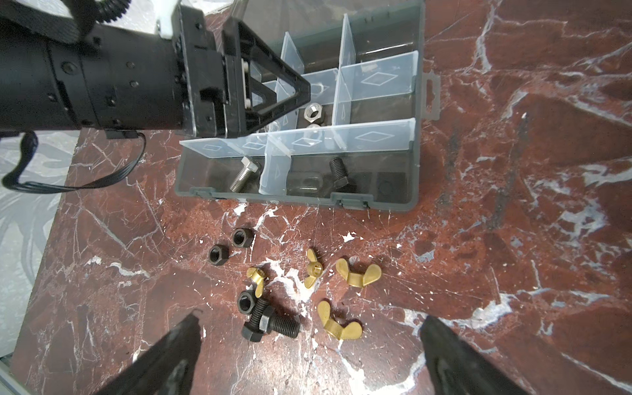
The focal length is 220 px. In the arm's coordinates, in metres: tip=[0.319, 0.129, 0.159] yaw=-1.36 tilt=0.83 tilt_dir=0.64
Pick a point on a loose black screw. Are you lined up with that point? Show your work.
Loose black screw: pixel (280, 325)
Going straight down, the gripper lands at: (366, 290)
Error right in the image ≈ -0.090 m
Error up in the image ≈ -0.035 m
Image right, in the arm's axes = (cos(yaw), sin(yaw)) = (cos(-1.36), sin(-1.36)) = (0.209, -0.978)
Image up, in the arm's axes = (-sin(yaw), cos(yaw)) = (0.978, 0.209)
Move = error right × image right + error up × image up = -0.090 × (0.209, -0.978) + (-0.035) × (0.978, 0.209) = (-0.053, 0.081) m
Target = tip + move = (0.319, 0.129) + (-0.053, 0.081) = (0.266, 0.210) m
Length of the move = √((-0.053)² + 0.081²) = 0.097 m
Lined up (within 0.02 m)? 0.097 ≥ 0.02, so no
